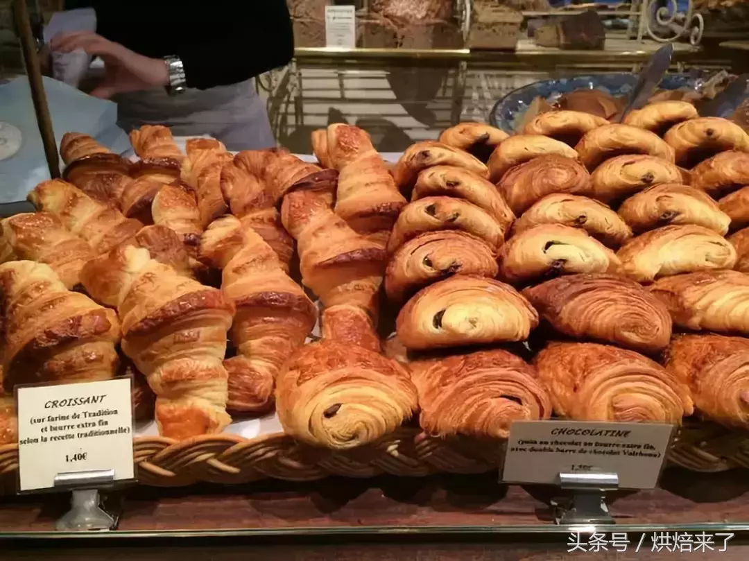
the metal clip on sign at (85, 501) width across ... 3.4 cm.
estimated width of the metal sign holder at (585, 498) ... 3.9 cm.
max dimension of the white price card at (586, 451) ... 9.3 cm.
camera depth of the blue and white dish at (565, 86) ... 109.9 cm.
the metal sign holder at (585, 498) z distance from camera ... 61.1 cm.
